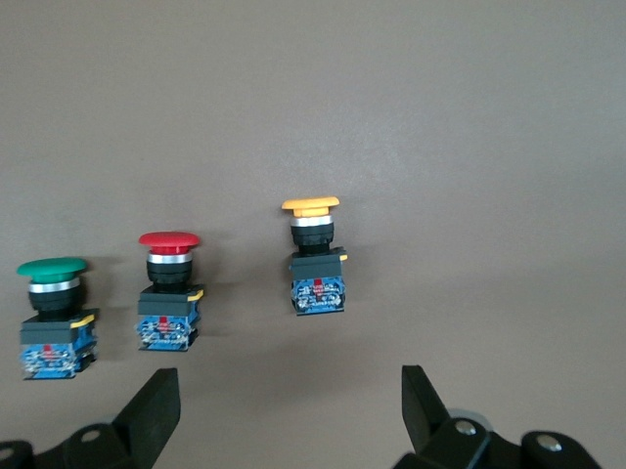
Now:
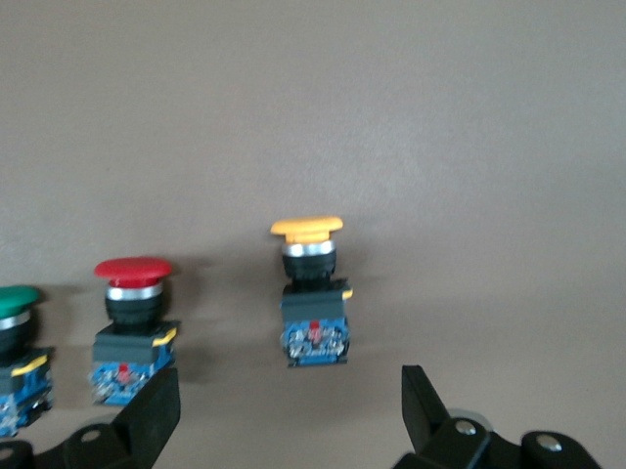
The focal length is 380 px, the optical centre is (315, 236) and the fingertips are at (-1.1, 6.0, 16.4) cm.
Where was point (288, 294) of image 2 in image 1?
[296, 258]
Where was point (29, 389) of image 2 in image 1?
[82, 341]
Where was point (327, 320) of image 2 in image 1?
[327, 278]
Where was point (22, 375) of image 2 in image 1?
[77, 328]
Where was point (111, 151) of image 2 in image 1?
[145, 144]
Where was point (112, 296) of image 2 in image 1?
[154, 260]
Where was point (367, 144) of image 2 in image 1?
[357, 138]
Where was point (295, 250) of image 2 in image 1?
[302, 222]
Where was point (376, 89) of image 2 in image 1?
[364, 94]
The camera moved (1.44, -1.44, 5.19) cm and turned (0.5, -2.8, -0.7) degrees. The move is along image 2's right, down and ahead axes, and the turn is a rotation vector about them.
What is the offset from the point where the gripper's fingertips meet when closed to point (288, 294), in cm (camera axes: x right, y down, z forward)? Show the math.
In image 1: (296, 258)
Lens distortion: small
Corrected for the turn = (296, 258) rotated by (-0.5, 2.8, 0.7) degrees = (314, 261)
Disparity in y = 261 - 294 = -33 px
Pixels from centre = 261 - 236 = 25 px
Depth = (focal length × move down - pixels from centre × move ahead) / disparity = (380 × (-1.44) - 25 × 5.19) / (-33) = (-547.2 - 129.75) / (-33) = -676.95 / (-33) = 20.5 cm
Right of the camera = (x - centre x) × depth / focal length = (288 - 315) × 20.5 / 380 = -1.5 cm
Down from the camera = (y - centre y) × depth / focal length = (294 - 236) × 20.5 / 380 = 3.1 cm
From the fingertips = (right, down, depth) - fingertips = (-1.5, 3.1, 20.5) - (-1.1, 6.0, 16.4) = (-0.4, -2.9, 4.1) cm
Between the fingers? no
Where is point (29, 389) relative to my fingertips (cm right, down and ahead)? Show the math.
In image 1: (82, 341)
Lens distortion: small
Corrected for the turn = (82, 341) rotated by (-0.5, 2.8, 0.7) degrees = (105, 339)
Disparity in x = 105 - 29 = 76 px
Pixels from centre = 105 - 315 = -210 px
Depth = (focal length × move right - pixels from centre × move ahead) / disparity = (380 × 1.44 - (-210) × 5.19) / 76 = (547.2 - (-1089.9)) / 76 = 1637.1 / 76 = 21.5 cm
Right of the camera ≈ -16.3 cm
Down from the camera ≈ 8.8 cm
From the fingertips = (right, down, depth) - fingertips = (-16.3, 8.8, 21.5) - (-1.1, 6.0, 16.4) = (-15.2, 2.8, 5.1) cm
Between the fingers? no
